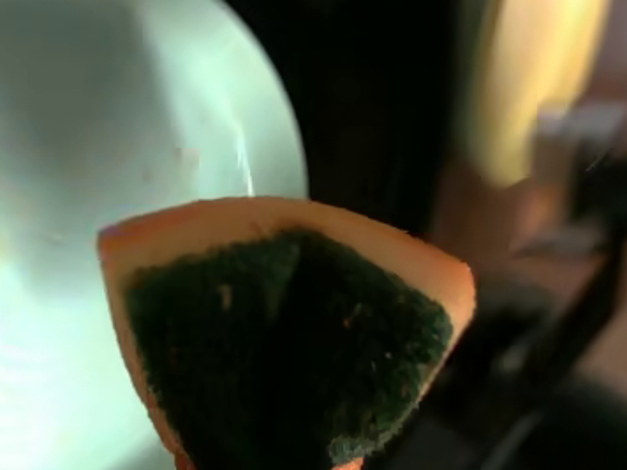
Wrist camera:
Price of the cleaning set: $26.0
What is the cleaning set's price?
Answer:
The cleaning set costs $26.0.
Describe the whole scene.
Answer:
A sponge with an orange edge and a rough dark green face fills the lower middle of the view. To the left is a large, pale greenish-white surface with a curved edge. The background on the right is dark and blurry, with a yellowish shape near the top.
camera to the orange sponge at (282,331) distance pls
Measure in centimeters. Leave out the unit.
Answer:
8.0
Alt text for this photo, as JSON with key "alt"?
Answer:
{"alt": "Close-up of an orange sponge with a dark green scouring side, beside a pale, shiny rounded surface"}
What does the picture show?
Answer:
It shows a close-up of an orange sponge with a dark green scouring pad, next to a pale, glossy rounded object.
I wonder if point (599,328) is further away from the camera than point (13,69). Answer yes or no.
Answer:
Yes.
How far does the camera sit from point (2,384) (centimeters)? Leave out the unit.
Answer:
15.8
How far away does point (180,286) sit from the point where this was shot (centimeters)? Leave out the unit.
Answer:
7.8
